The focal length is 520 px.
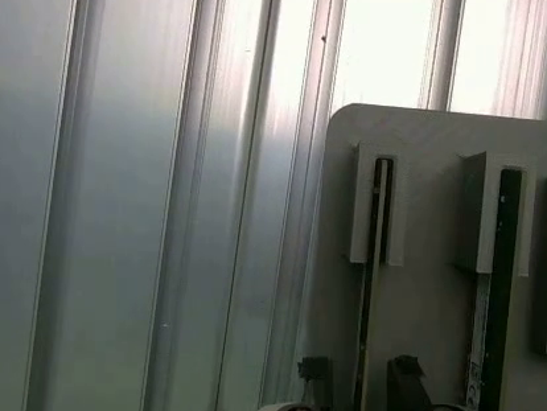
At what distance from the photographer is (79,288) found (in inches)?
7.06

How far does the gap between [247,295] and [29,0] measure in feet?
0.401

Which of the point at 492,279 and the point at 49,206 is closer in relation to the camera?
the point at 492,279

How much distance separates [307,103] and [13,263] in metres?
0.111

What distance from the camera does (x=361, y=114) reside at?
16.9cm

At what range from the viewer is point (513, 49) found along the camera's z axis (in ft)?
0.557

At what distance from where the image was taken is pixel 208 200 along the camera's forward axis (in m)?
0.177

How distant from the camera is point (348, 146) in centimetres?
16.9

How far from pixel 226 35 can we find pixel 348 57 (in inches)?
1.63

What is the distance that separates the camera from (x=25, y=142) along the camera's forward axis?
182mm

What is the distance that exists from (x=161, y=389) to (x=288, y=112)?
102 millimetres

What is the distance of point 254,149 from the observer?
17.7 cm

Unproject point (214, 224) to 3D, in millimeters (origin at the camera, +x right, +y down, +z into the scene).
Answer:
(-19, 6, 177)

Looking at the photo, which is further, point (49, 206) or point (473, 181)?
point (49, 206)

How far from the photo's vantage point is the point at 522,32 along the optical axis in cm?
17.0

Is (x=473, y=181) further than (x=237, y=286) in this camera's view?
No

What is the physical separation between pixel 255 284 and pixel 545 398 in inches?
4.05

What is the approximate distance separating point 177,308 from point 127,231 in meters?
0.031

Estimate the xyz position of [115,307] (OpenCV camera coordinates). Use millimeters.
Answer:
(-52, 34, 178)

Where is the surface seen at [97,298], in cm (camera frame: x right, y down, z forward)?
(-5.8, 3.1, 17.9)

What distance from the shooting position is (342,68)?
0.174 m
